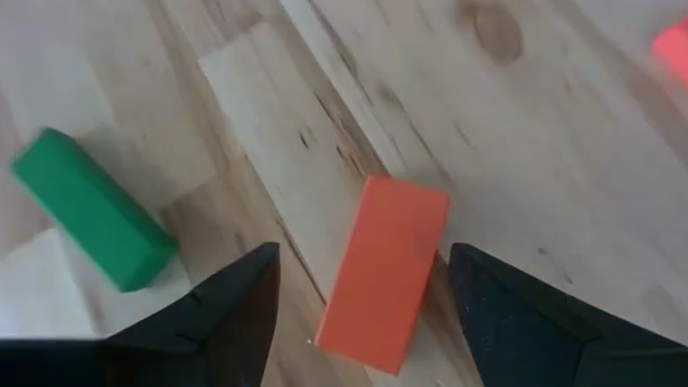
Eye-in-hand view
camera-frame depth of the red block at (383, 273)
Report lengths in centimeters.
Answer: 13.3 cm
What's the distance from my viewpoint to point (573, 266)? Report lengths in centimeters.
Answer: 14.0 cm
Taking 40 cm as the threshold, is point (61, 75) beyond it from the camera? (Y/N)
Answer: N
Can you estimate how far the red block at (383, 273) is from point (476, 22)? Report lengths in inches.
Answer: 4.2 in
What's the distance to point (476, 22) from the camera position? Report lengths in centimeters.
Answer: 16.1 cm
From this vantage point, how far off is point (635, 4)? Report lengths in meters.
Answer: 0.154 m
